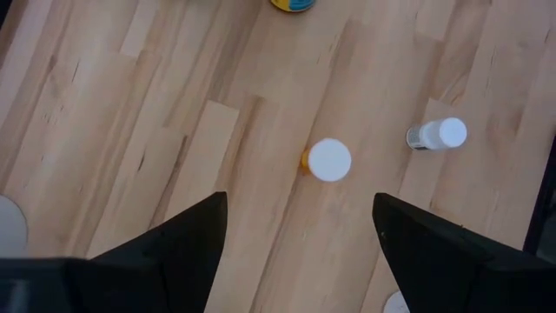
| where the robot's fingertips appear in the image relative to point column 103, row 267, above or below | Above |
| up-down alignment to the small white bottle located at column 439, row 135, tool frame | 0.026 meters down |
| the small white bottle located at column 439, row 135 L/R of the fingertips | Right |
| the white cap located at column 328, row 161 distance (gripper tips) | 0.189 meters |
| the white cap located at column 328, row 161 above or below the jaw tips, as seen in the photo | Above |
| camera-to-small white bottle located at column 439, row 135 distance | 0.312 meters |
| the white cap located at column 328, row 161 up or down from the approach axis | Down |
